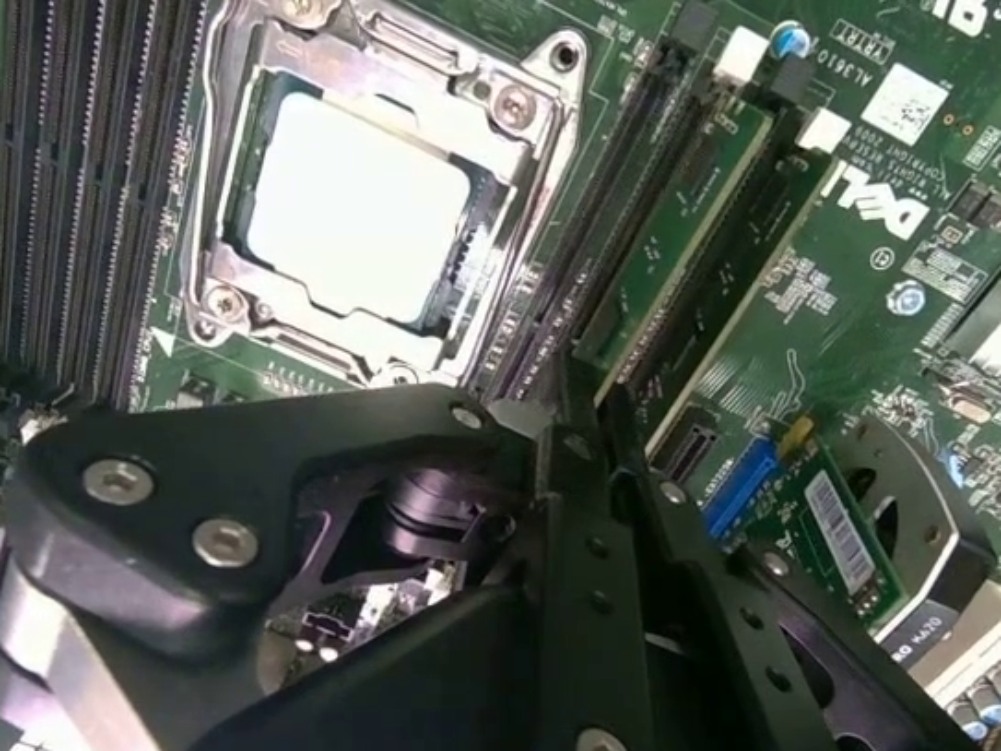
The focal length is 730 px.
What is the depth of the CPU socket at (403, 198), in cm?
16.4
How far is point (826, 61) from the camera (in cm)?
14.5
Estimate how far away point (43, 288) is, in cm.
18.2
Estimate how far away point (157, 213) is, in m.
0.17
